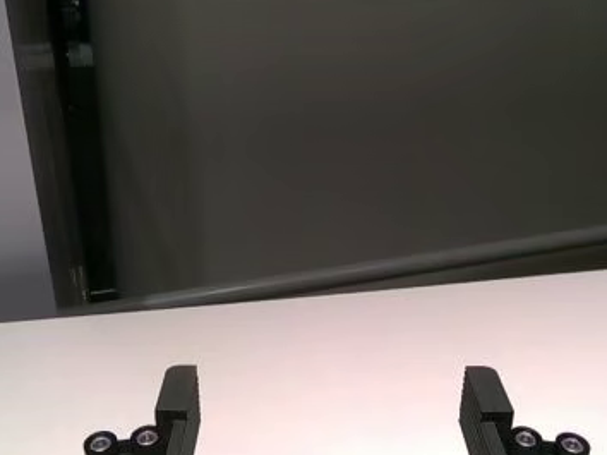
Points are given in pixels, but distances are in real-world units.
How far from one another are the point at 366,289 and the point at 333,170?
0.632 ft

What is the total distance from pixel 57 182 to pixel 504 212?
654 millimetres

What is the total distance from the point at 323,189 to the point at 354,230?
81 mm

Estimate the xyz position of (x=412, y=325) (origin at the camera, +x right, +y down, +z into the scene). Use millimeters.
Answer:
(67, 60, 418)

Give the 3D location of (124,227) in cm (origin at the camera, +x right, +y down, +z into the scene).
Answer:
(-23.6, 0.0, 88.4)

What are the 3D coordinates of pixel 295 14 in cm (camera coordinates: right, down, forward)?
(-1.0, -26.4, 82.4)

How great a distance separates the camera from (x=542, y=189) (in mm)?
1020

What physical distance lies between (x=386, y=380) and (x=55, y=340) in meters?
0.199

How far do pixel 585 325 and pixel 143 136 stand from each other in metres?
0.591

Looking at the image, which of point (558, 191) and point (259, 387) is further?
point (558, 191)

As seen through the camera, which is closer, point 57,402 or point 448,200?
point 57,402

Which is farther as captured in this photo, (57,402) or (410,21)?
(410,21)

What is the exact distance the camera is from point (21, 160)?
0.453 m

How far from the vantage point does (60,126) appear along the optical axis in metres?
0.772

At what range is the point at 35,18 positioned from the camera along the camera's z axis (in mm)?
637

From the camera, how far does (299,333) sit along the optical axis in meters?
0.410

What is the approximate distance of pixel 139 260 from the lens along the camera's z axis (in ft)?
2.948

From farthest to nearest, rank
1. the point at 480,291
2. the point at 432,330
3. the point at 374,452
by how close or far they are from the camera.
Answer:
the point at 480,291
the point at 432,330
the point at 374,452

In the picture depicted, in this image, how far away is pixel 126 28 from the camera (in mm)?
794

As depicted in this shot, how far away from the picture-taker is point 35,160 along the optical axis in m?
0.478

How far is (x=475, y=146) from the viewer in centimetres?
95.9

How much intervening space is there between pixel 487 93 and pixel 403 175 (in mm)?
164

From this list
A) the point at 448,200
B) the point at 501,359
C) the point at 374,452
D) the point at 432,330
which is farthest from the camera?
the point at 448,200
